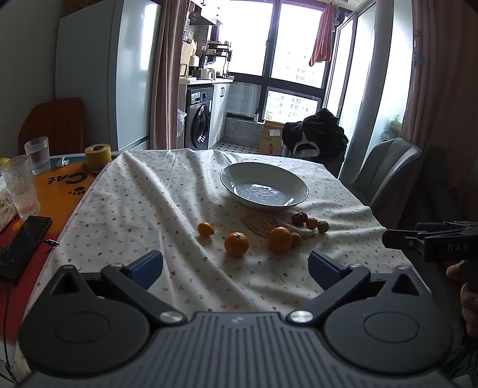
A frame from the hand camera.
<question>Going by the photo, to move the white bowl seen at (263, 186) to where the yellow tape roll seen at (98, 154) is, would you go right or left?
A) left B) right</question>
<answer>A)</answer>
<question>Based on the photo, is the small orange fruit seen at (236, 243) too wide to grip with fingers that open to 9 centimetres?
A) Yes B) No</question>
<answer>B)</answer>
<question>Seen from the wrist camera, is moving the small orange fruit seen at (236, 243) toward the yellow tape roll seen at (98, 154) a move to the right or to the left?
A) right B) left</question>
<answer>B)</answer>
